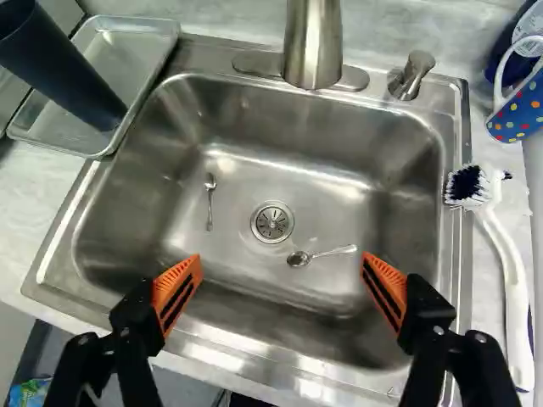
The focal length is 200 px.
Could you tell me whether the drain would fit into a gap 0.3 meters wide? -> yes
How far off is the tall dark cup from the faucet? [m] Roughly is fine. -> approx 0.33 meters
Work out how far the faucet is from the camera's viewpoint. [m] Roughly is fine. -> Looks like 0.15 meters.
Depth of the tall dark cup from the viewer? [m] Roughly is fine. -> Its depth is about 0.25 meters.
